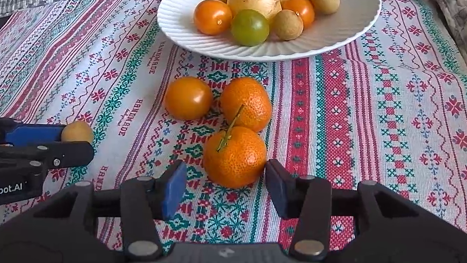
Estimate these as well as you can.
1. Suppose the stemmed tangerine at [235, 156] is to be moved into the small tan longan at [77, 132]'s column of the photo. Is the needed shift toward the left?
Yes.
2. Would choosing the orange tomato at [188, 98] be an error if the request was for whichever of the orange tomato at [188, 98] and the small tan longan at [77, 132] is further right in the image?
No.
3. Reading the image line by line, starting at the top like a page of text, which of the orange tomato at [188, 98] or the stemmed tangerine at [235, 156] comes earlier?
The orange tomato.
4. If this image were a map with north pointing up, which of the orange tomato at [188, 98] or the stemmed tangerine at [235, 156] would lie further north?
The orange tomato.
